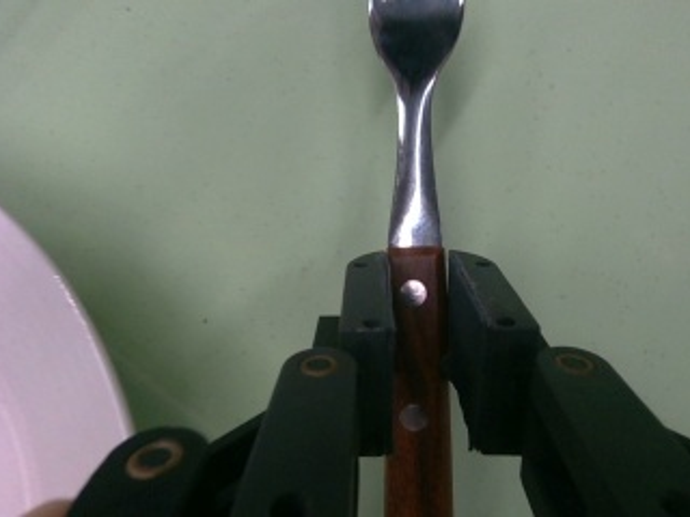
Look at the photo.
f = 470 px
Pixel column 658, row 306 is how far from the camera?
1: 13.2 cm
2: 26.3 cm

1

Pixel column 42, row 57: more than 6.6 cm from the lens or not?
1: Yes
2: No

1

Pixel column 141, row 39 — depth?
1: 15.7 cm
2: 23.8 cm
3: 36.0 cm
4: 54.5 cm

1

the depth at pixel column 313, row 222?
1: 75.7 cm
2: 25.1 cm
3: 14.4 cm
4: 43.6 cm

3

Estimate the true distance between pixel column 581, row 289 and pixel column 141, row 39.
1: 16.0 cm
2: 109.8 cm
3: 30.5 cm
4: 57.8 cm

1

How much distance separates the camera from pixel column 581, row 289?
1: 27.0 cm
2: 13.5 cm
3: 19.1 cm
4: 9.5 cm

2

